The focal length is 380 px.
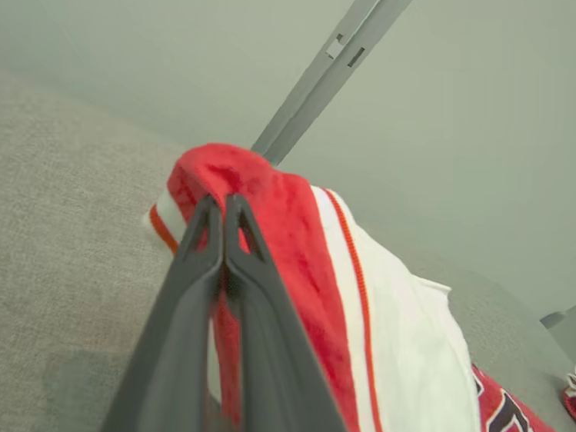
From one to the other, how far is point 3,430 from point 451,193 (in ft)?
2.862

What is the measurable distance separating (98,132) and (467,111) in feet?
2.171

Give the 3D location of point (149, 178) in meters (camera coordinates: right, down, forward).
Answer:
(-0.113, -0.030, 0.294)

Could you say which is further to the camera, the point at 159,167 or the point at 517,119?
the point at 517,119

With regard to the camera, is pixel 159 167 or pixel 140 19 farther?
pixel 140 19

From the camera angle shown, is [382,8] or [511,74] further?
[511,74]

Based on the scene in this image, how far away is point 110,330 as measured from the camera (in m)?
0.190

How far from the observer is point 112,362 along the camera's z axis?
0.181m

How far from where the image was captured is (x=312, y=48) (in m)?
0.602

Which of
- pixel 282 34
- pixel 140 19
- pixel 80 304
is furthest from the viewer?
pixel 282 34

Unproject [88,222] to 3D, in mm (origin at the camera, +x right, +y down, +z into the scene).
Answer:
(-128, 5, 224)

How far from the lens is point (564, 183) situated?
88.8 centimetres

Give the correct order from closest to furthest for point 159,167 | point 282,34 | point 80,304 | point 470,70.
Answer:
point 80,304
point 159,167
point 282,34
point 470,70

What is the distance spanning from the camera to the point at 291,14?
21.95 inches

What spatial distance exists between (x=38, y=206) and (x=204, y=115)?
1.533ft

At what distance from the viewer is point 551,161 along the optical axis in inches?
33.22

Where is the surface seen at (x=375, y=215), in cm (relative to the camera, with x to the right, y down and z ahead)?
(18.8, -0.3, 88.8)

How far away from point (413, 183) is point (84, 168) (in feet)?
2.321

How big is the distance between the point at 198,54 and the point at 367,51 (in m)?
0.276

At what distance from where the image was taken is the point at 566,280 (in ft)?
3.673

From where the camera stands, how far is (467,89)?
70.5 cm

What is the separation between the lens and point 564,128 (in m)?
0.793

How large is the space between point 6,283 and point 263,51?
0.525 m
